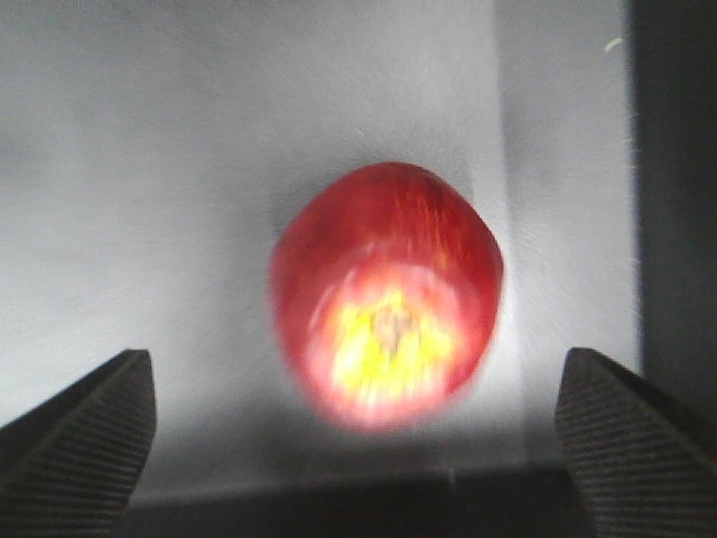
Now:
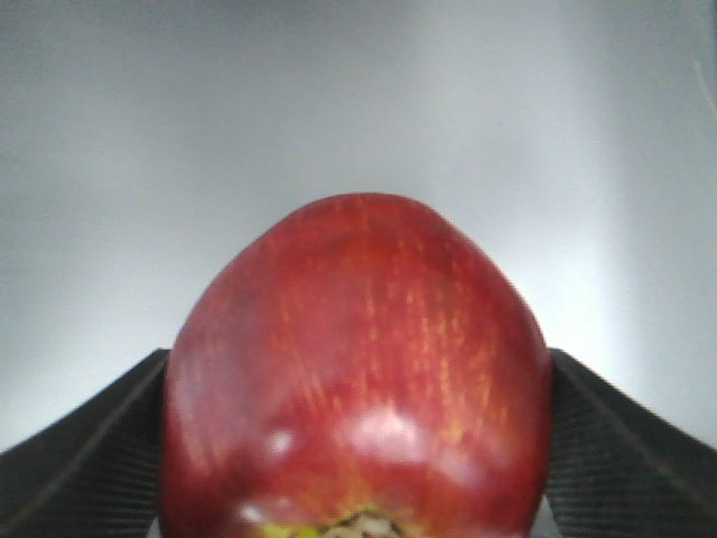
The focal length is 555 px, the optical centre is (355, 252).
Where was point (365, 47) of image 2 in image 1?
out of view
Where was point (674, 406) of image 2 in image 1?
[538, 319]
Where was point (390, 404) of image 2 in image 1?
moved
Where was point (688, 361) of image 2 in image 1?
[551, 269]
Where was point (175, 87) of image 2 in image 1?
out of view
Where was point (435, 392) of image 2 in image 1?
moved
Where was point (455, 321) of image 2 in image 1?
moved
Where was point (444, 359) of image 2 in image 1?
moved
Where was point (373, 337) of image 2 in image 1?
moved
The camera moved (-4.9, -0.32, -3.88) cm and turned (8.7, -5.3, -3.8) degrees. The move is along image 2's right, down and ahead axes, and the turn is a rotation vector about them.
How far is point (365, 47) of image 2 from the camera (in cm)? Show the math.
Same point in image 1: out of view, so can't triangulate
Depth by eye ≈ 23.5 cm
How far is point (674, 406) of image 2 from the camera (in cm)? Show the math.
Same point in image 1: (538, 319)
Lens distortion: small
Corrected for the turn = (538, 319) rotated by (-8.7, 5.3, 3.8) degrees = (596, 426)
Shift in x = 596 − 674 = -78 px
Pixels from centre = 596 − 355 = 241 px
Depth = (focal length × move right − pixels from centre × move ahead) ÷ shift = (555 × (-4.9) − 241 × (-3.88)) ÷ (-78) = (-2719.5 − (-935.08)) ÷ (-78) = -1784.42 ÷ (-78) = 22.9 cm
